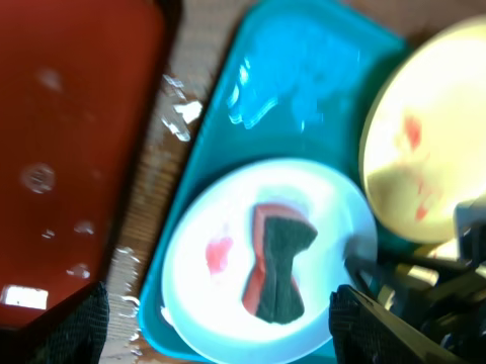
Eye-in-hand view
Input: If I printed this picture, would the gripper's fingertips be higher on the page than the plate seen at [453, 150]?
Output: No.
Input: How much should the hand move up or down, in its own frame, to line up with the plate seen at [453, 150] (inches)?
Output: You'd move 1.3 in down.
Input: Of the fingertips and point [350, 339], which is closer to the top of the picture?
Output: The fingertips are nearer the top of the picture than point [350, 339].
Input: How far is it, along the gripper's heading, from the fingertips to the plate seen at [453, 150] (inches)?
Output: 8.5 in from the fingertips.
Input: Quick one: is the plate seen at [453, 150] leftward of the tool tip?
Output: no
